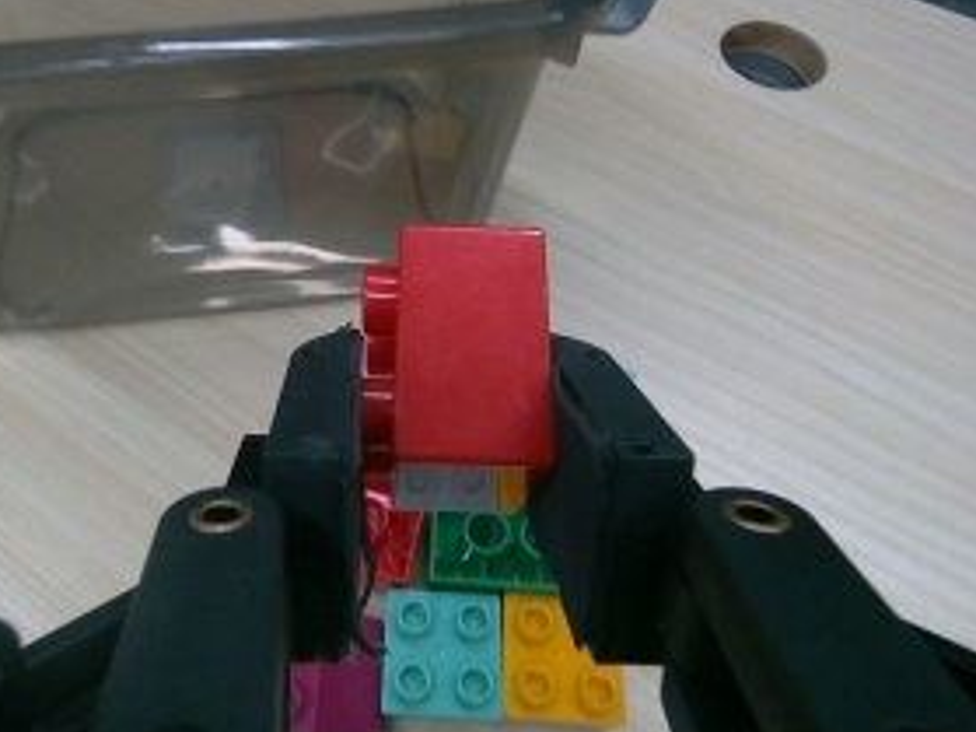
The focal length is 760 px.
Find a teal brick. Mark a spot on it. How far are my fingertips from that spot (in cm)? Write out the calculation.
Where the fingertips would meet: pixel (440, 386), depth ≈ 11.2 cm
Teal brick: pixel (439, 667), depth ≈ 20.1 cm
Ahead = object depth − fingertip depth = 20.1 − 11.2 = 8.9 cm
Right of the fingertips ≈ 0.7 cm
Down from the fingertips ≈ 7.9 cm
Distance = √(ahead² + right² + down²) = √(8.9² + 0.7² + 7.9²) = 11.9 cm
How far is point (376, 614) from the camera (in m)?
0.226
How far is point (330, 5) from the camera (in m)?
0.317
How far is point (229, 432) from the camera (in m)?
0.257
